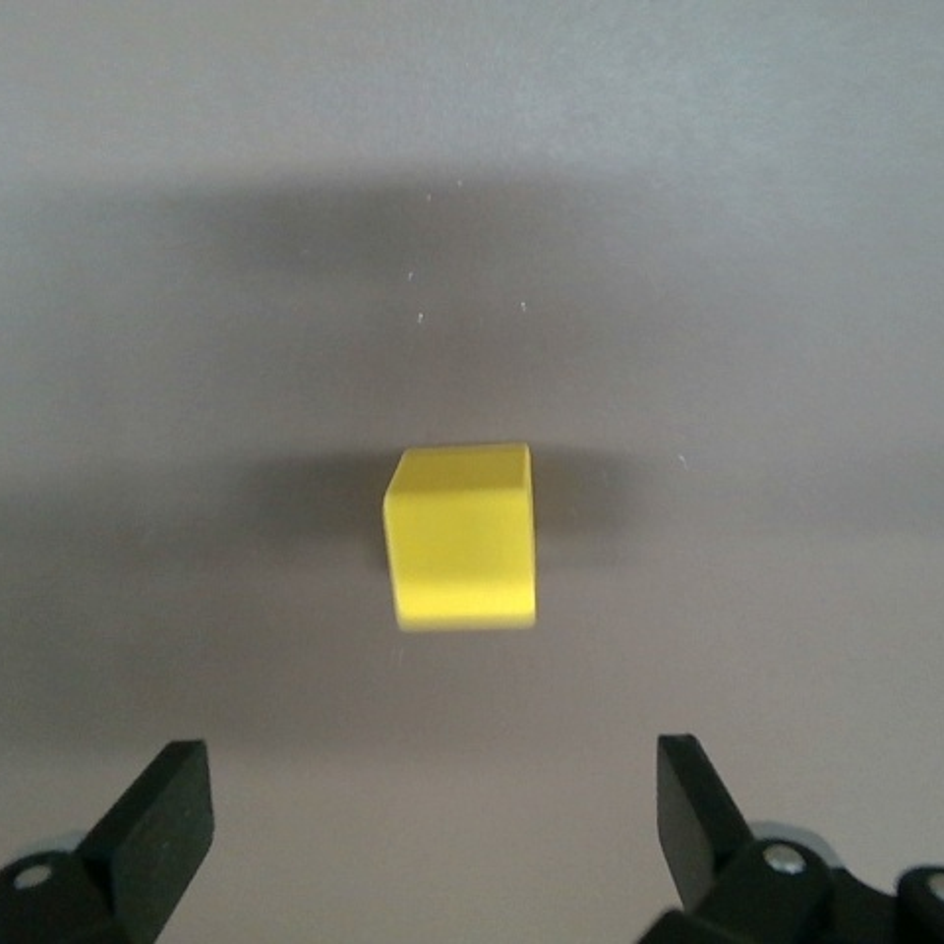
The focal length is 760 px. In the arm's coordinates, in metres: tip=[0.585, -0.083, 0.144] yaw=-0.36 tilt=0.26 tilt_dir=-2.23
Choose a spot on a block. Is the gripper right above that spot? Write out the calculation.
Block: pixel (463, 537)
Where the gripper would land: (474, 534)
Gap right in the picture ≈ -0.004 m
Gap up in the picture ≈ -0.001 m
Picture right, in the arm's axes = (cos(yaw), sin(yaw)) = (cos(-0.36), sin(-0.36)) = (0.936, -0.352)
Picture up, in the arm's axes = (-sin(yaw), cos(yaw)) = (0.352, 0.936)
Move = gap right × picture right + gap up × picture up = -0.004 × (0.936, -0.352) + (-0.001) × (0.352, 0.936) = (-0.004, 0.000) m
Goal = tip + move = (0.585, -0.083) + (-0.004, 0.000) = (0.581, -0.083) m
Length of the move = √((-0.004)² + 0.000²) = 0.004 m
Lined up (within 0.02 m)? 0.004 < 0.02, so yes
